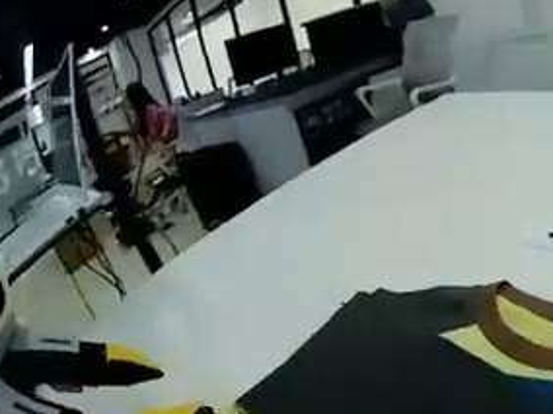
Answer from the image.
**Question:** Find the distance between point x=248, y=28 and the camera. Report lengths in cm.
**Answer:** Somewhere near 451.9 centimeters.

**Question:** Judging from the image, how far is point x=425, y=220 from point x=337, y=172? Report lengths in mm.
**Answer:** Roughly 277 millimeters.

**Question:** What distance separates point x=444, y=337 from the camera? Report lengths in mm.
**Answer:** It's roughly 266 millimeters from the lens.

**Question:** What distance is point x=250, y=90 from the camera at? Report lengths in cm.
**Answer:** Somewhere near 272.8 centimeters.

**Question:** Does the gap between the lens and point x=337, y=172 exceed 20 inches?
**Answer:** Yes.

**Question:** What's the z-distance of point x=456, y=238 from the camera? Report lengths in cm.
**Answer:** Estimated at 38.2 centimeters.

